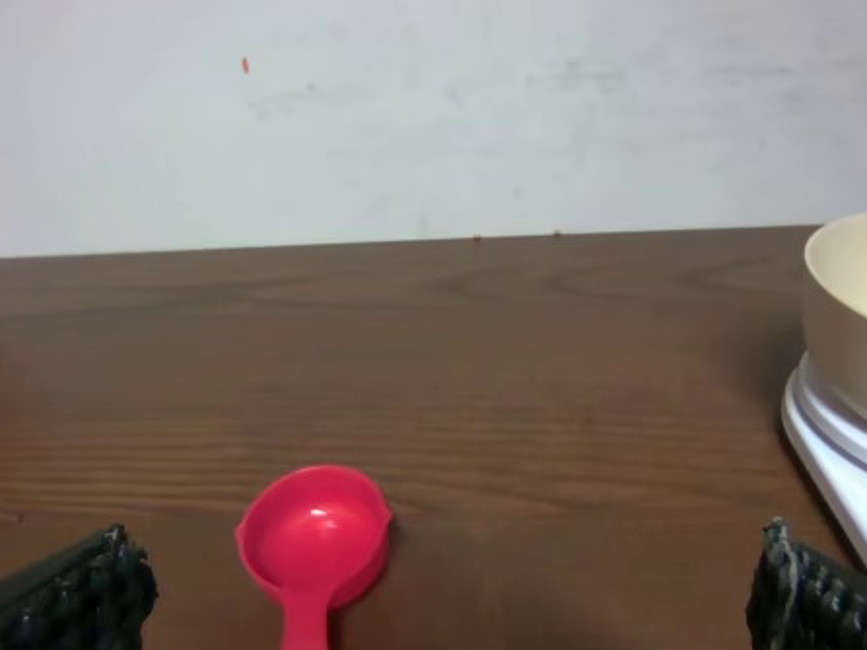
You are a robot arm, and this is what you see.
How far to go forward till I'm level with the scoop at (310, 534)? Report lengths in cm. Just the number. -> 16.0
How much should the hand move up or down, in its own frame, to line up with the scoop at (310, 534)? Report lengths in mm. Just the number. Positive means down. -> +137
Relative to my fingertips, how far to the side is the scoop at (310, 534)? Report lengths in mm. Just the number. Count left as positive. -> +69
